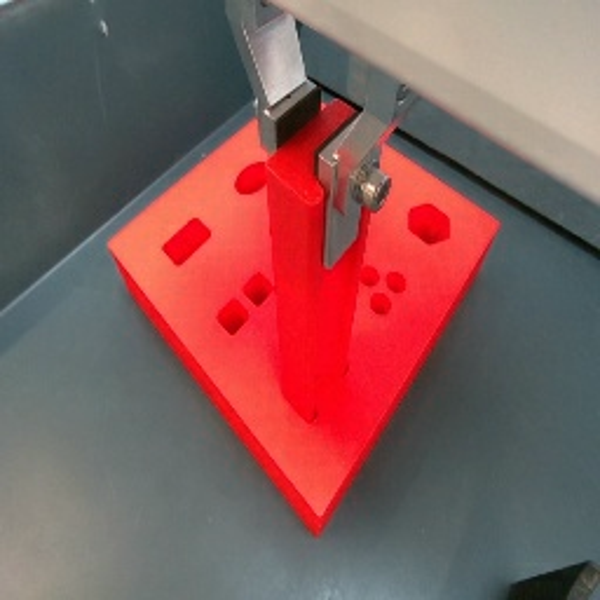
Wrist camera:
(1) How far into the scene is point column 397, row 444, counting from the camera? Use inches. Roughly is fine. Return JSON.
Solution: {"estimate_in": 11}
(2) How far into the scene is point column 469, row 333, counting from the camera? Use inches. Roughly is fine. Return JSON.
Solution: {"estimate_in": 12}
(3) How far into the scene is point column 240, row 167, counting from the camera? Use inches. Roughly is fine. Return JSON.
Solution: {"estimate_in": 13}
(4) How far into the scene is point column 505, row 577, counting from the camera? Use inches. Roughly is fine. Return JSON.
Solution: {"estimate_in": 9}
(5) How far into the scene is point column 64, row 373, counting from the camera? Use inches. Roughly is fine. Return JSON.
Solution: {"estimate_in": 12}
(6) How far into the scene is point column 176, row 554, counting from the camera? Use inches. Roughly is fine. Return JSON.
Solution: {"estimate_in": 9}
